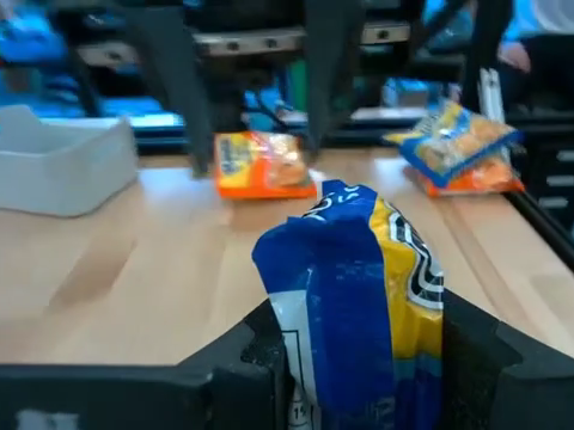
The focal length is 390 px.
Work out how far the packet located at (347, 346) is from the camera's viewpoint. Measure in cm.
6.9 centimetres.

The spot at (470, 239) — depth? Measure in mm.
394 millimetres.

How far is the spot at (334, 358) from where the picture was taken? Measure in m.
0.069 metres.

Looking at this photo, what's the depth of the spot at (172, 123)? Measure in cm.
65.2 centimetres.

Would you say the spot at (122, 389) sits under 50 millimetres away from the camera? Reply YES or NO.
YES.

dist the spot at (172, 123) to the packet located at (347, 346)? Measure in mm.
639 millimetres.

